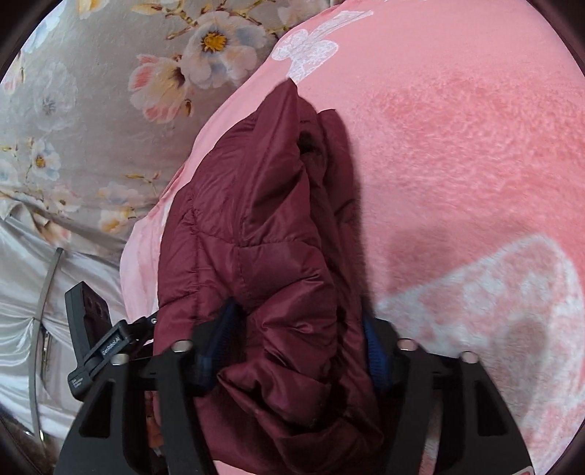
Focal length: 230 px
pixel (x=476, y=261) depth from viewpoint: 7.2 centimeters
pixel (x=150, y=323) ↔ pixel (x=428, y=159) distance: 23.6 centimeters
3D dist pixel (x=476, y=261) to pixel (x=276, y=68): 47.6 centimeters
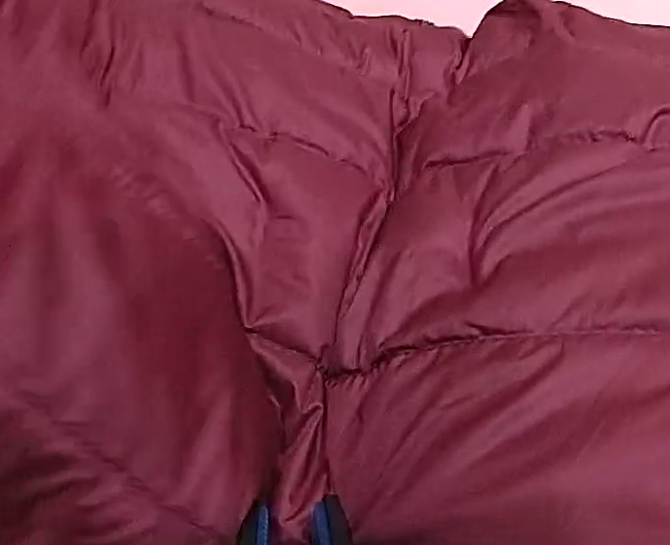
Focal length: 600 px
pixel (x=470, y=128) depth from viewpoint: 17.2 centimeters
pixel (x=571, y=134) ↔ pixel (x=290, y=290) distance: 8.9 centimeters
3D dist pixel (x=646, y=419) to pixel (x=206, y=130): 13.1 centimeters
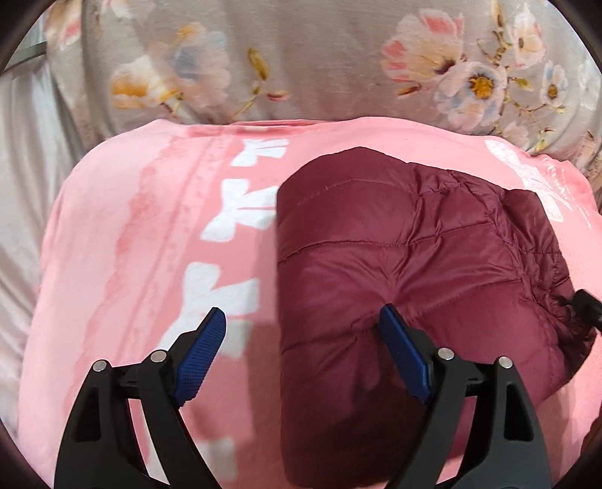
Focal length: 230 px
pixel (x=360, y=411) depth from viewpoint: 8.9 centimeters
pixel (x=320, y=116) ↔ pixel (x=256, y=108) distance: 13.0 centimeters
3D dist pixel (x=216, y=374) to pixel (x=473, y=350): 18.6 centimeters
